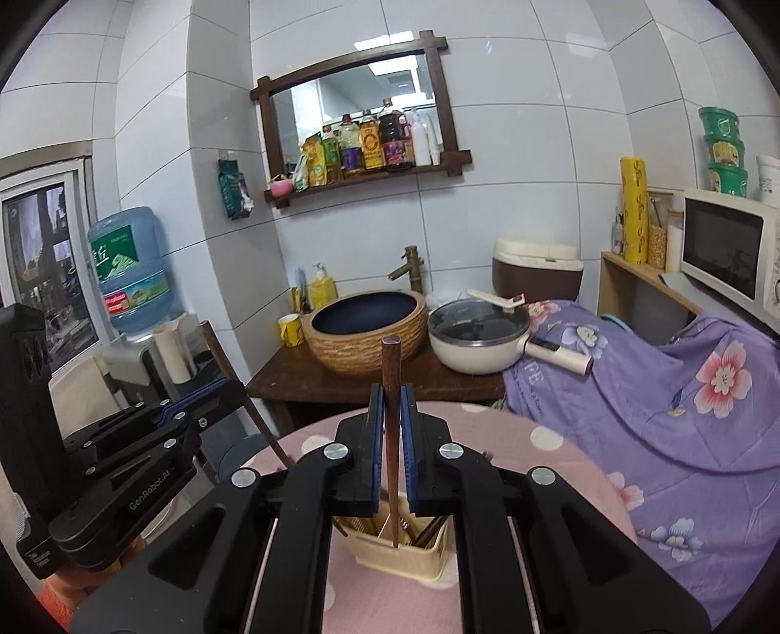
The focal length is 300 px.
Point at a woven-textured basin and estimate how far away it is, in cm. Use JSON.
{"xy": [375, 309], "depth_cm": 106.6}
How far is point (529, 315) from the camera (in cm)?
74.2
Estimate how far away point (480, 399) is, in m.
0.70
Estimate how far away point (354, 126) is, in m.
0.87
